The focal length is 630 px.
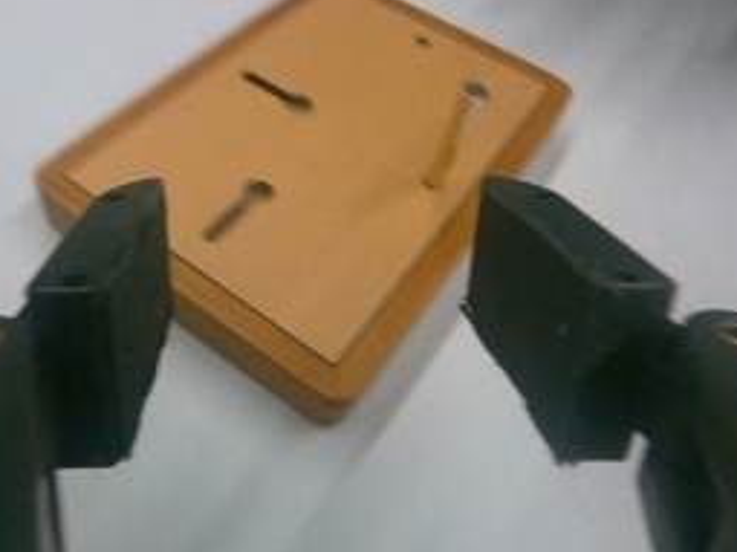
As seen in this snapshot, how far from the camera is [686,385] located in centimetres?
7.7

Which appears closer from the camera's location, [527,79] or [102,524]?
[102,524]

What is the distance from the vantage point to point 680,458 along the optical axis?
7.7 cm

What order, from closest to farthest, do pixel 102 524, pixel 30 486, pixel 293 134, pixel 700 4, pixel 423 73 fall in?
1. pixel 30 486
2. pixel 102 524
3. pixel 293 134
4. pixel 423 73
5. pixel 700 4

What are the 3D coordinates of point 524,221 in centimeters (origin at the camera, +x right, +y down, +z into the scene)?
(2.2, -0.8, 9.5)

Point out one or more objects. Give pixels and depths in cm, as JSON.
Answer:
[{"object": "thin peg", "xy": [452, 137], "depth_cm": 21.9}, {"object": "board", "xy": [307, 169], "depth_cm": 20.8}]

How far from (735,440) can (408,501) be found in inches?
4.72

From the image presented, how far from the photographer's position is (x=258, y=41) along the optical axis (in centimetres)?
24.3

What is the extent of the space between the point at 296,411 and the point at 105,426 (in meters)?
0.10

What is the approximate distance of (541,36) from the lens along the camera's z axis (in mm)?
320

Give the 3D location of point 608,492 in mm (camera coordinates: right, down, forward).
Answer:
(67, 61, 190)

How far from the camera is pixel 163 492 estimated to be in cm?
16.1

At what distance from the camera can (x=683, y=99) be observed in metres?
0.31

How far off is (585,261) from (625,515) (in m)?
0.13

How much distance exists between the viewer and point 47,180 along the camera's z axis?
18.8 cm

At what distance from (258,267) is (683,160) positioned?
20.0 centimetres

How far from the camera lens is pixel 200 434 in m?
0.17

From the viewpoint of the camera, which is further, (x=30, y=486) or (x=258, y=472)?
(x=258, y=472)
